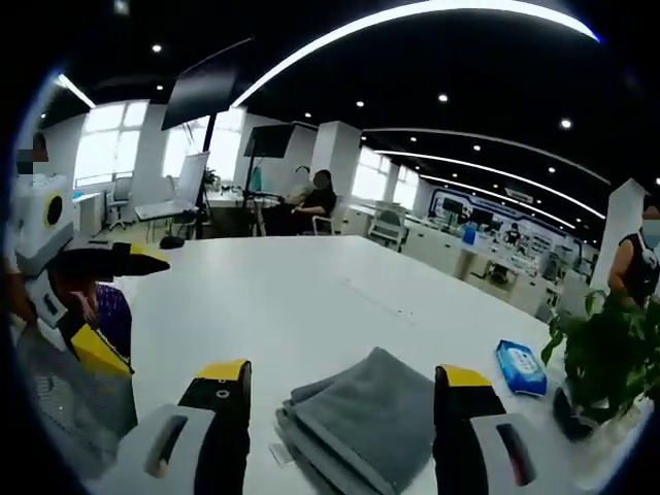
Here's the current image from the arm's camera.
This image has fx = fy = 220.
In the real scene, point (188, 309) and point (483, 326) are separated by 76.9 centimeters, point to point.
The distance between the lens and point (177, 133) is 271.3 centimeters.
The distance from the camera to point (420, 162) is 521.3 centimeters.
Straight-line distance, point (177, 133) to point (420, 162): 584.5 centimeters.
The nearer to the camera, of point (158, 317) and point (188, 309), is point (158, 317).
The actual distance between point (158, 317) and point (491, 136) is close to 461.2 centimeters.
